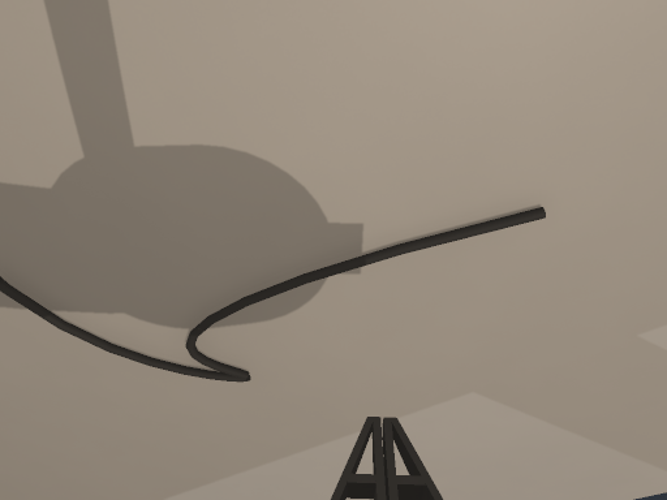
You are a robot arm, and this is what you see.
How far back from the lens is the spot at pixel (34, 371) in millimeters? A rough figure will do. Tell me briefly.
About 226 mm from the camera.
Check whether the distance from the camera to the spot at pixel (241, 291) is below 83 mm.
no
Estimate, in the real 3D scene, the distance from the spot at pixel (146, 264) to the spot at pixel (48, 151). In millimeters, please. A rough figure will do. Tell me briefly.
53 mm
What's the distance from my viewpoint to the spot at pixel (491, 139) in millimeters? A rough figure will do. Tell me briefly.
About 142 mm from the camera.
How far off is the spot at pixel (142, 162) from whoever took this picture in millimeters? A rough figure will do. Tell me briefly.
I'd say 149 mm.
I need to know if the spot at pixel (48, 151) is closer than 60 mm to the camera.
no
